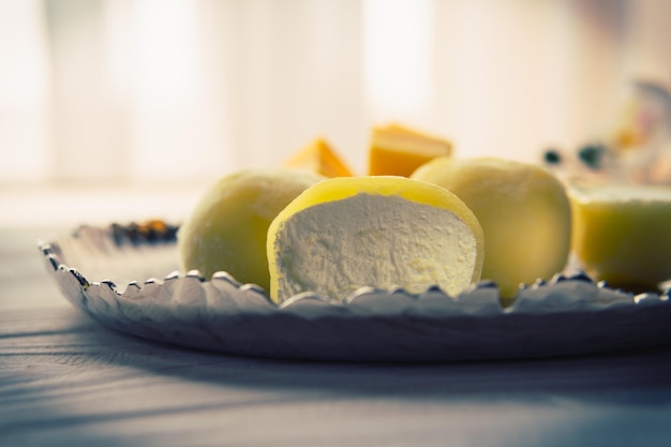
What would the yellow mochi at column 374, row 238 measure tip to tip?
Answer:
0.049 m
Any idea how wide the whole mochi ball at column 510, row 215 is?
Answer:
0.043 m
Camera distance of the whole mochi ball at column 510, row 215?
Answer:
0.294 m
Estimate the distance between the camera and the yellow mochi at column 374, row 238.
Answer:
0.245 m
